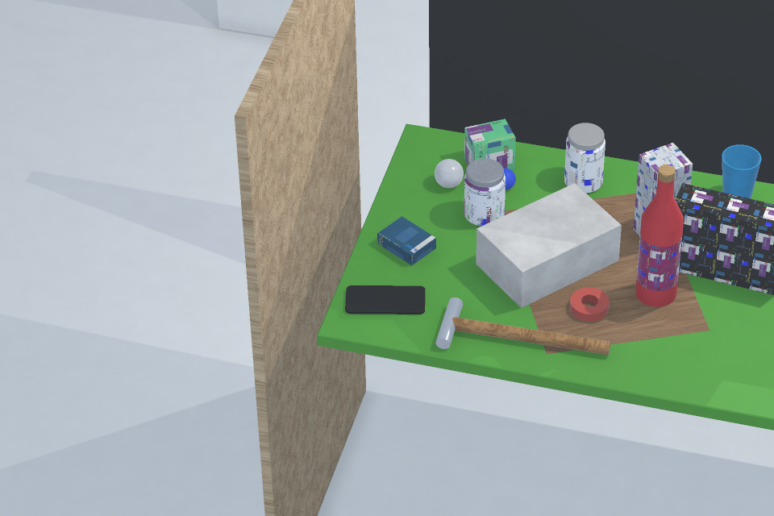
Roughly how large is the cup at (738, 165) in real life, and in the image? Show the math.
True size ≈ 9.8 cm
Edges: (732, 193), (744, 145)
Apparent size = √((744 - 732)² + (193 - 145)²) = 49 px
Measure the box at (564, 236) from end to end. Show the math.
True size ≈ 25.4 cm
Edges: (487, 273), (610, 215)
Apparent size = √((610 - 487)² + (273 - 215)²) = 136 px
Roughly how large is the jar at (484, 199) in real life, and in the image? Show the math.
True size ≈ 12.7 cm
Edges: (484, 158), (484, 224)
Apparent size = 224 - 158 = 66 px
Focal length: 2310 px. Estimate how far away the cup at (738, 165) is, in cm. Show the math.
Distance = focal length × true size / apparent size = 2310 × 9.8 / 49 = 462.0 cm
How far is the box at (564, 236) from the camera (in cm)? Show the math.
Distance = focal length × true size / apparent size = 2310 × 25.4 / 136 = 431.4 cm
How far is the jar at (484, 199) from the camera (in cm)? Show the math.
Distance = focal length × true size / apparent size = 2310 × 12.7 / 66 = 444.5 cm
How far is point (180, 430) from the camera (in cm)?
516.2
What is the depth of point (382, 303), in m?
4.266
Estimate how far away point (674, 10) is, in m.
4.575
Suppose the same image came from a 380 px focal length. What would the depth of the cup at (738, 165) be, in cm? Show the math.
Distance = focal length × true size / apparent size = 380 × 9.8 / 49 = 76.0 cm
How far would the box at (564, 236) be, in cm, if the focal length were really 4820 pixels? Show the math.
Distance = focal length × true size / apparent size = 4820 × 25.4 / 136 = 900.2 cm
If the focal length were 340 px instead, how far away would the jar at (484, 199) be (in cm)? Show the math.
Distance = focal length × true size / apparent size = 340 × 12.7 / 66 = 65.4 cm
